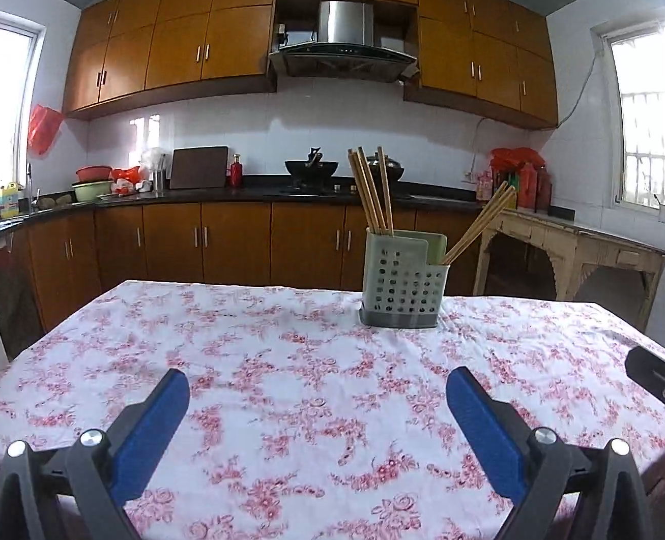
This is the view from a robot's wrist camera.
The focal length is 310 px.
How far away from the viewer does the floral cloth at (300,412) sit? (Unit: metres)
0.282 metres
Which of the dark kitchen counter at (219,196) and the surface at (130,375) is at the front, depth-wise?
the surface at (130,375)
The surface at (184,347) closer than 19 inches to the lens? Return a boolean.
true
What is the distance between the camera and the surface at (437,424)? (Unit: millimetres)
270 millimetres
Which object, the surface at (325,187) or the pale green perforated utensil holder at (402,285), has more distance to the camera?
the surface at (325,187)
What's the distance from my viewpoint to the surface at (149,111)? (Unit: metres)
1.846 metres
